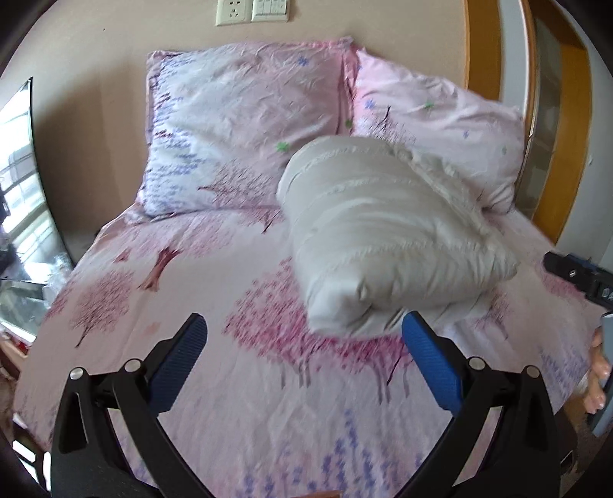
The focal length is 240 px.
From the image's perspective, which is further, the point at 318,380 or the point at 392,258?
the point at 318,380

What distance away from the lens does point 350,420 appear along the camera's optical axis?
0.161 m

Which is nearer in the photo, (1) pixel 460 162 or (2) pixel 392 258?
(2) pixel 392 258

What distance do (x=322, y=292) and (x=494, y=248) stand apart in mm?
170

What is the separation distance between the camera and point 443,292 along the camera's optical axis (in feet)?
0.535

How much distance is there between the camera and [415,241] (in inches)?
6.36

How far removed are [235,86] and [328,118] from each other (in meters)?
0.202

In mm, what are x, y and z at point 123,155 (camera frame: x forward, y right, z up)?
(474, -510, 268)

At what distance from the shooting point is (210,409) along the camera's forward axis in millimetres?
161

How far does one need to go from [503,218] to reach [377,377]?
62.4 centimetres

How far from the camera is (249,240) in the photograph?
37.1 cm

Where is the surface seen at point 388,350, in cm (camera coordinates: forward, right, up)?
(22.3, 8.8, -10.5)

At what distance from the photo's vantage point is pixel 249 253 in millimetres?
345

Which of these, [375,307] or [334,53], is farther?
[334,53]

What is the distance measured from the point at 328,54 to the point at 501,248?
48.9cm

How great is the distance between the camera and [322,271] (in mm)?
168

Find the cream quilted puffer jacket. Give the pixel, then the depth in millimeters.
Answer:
[387,238], 163 millimeters

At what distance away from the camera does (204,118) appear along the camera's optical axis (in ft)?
1.226
